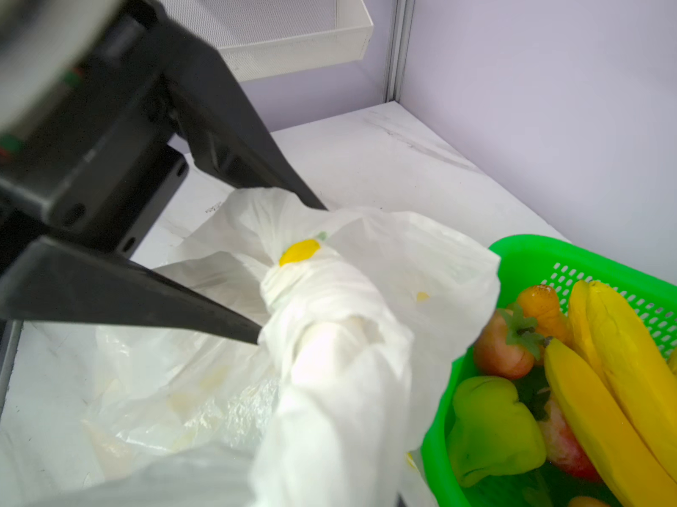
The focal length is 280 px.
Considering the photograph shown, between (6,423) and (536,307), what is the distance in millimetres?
521

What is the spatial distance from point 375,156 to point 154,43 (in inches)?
19.39

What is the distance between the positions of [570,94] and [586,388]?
36.2cm

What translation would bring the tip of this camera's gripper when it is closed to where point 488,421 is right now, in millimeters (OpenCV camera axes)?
(117, 75, 128)

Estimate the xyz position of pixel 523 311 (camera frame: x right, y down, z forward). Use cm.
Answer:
(17.1, 4.9, 26.1)

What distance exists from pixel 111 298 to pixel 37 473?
1.046 feet

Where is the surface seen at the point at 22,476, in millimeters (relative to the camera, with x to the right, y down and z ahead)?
(-279, 184, 262)

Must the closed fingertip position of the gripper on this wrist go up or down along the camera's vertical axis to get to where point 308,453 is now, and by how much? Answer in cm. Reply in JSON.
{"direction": "up", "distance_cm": 1.8}

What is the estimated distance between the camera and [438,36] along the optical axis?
0.54 metres

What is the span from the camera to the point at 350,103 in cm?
68.4

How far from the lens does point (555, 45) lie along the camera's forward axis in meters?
0.37

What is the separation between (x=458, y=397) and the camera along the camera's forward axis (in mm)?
246

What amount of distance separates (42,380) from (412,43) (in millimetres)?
787

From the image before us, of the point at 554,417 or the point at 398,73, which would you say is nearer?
the point at 554,417

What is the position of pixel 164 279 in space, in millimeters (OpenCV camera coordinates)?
(-58, 8, 97)

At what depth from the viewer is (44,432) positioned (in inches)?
11.10

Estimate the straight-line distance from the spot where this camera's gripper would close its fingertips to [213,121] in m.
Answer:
0.10

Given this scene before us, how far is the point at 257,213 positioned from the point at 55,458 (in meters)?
0.34

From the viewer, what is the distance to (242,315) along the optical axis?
106 mm

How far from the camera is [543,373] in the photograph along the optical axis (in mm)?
263

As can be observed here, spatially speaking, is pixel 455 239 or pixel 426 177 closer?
pixel 455 239

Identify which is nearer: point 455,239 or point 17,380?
point 455,239

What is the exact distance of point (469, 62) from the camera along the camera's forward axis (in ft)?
1.63

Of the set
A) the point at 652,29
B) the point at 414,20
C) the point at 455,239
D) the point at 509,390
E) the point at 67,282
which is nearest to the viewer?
the point at 67,282

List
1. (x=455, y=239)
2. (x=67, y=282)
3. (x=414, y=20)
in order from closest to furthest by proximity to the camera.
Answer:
(x=67, y=282), (x=455, y=239), (x=414, y=20)

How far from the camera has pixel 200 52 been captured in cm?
9.3

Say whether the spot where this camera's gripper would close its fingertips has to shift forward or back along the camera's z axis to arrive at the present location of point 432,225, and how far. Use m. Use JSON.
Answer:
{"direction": "forward", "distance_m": 0.020}
